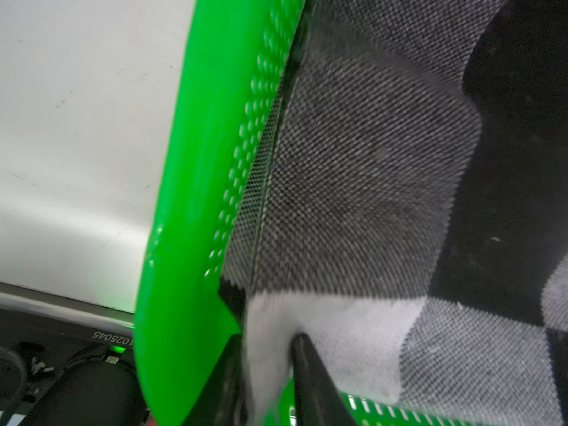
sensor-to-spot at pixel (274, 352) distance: 8 cm
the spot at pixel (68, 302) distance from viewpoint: 16 cm
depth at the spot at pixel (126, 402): 17 cm
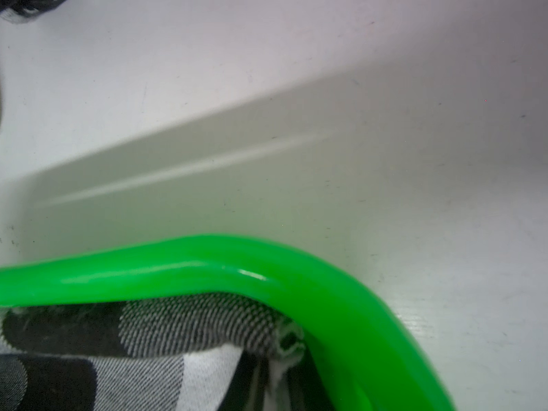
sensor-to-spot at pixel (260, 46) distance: 15 cm
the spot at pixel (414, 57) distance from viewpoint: 13 cm
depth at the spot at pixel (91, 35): 18 cm
